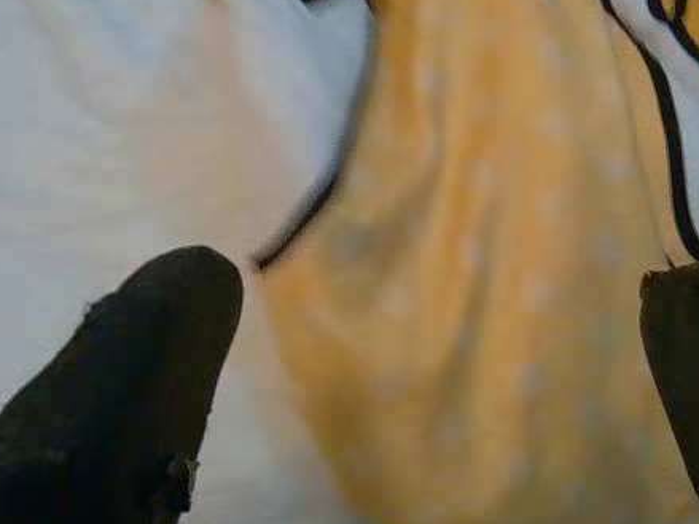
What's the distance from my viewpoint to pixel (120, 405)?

6.6 cm

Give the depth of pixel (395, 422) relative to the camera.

20.3 cm

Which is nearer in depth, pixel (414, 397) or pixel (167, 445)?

pixel (167, 445)

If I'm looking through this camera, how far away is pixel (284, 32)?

21.7 cm

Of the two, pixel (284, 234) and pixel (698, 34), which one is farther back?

pixel (698, 34)

